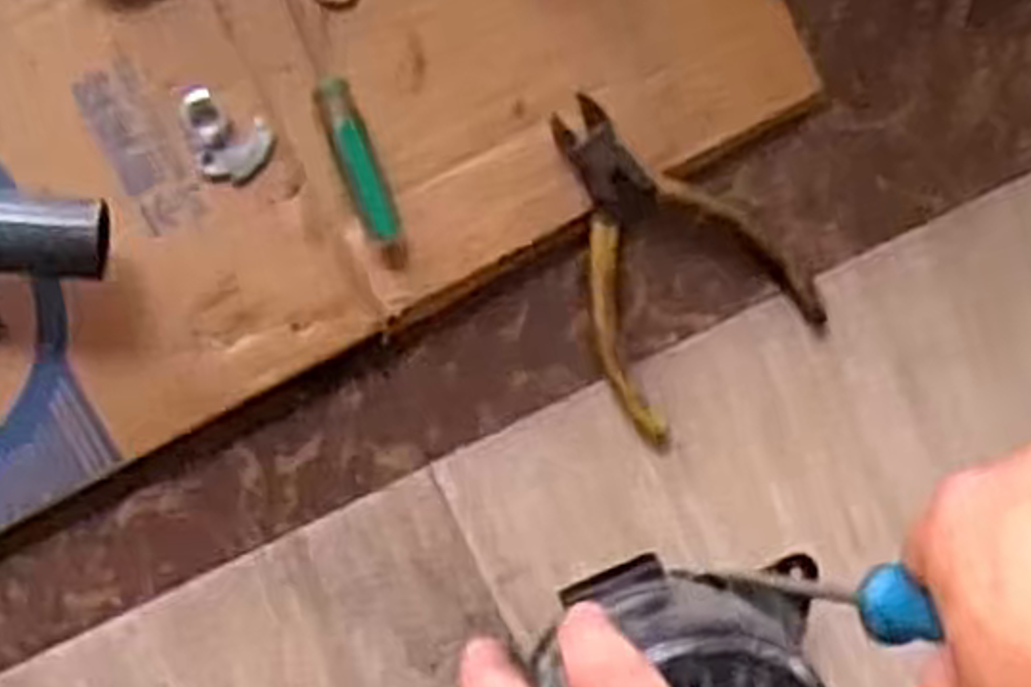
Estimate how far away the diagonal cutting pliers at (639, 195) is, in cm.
51.7
